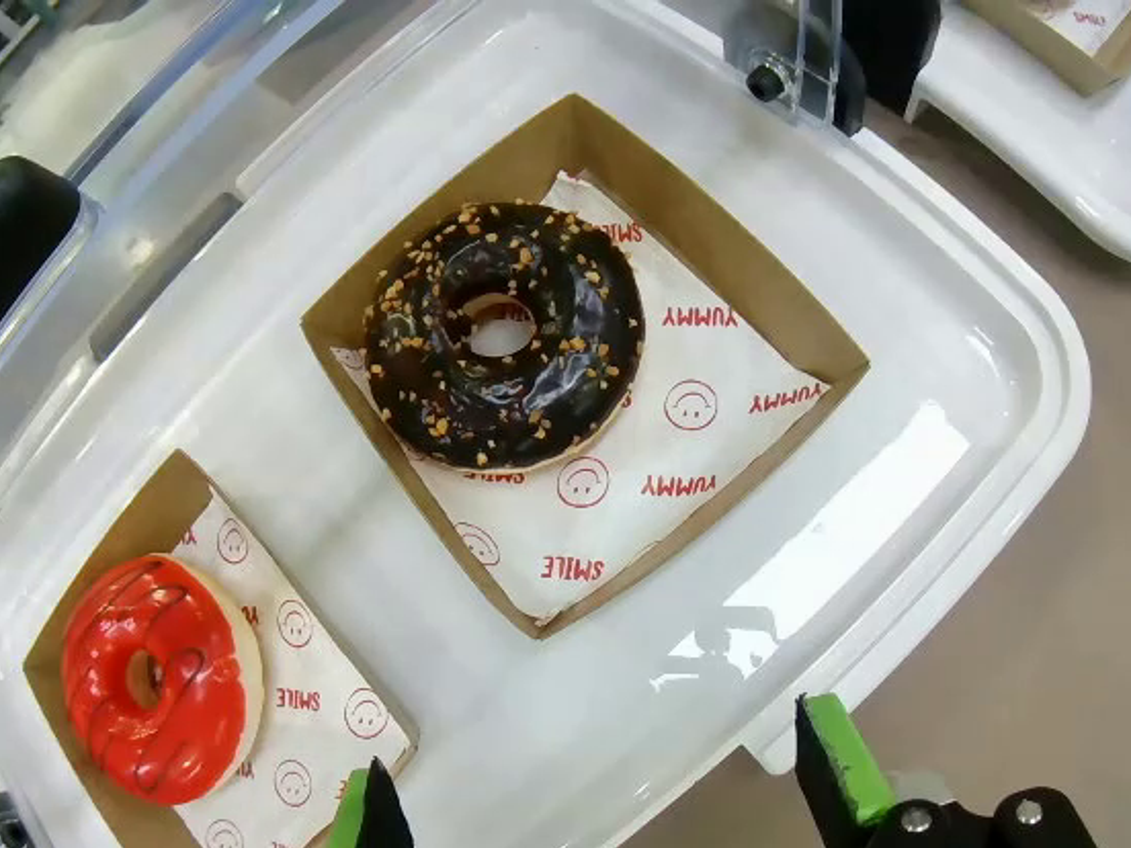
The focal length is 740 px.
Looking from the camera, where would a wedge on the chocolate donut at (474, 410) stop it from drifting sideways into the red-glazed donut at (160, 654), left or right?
left
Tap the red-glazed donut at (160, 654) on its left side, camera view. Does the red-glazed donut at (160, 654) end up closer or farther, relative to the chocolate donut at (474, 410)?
closer
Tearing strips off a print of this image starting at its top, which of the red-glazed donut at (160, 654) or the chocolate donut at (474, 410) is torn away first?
the chocolate donut
